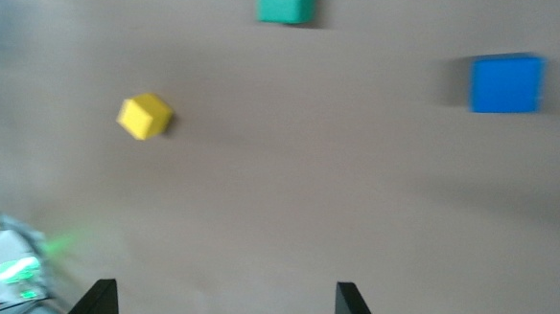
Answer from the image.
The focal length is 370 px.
1. If someone said the camera shows the blue block at (505, 86) on the gripper's left, would you agree or disagree?
[A] disagree
[B] agree
[A] disagree
2. The blue block at (505, 86) would fall on which page of a book spread, right or left, if the image is printed mirrored?
[A] left
[B] right
[A] left
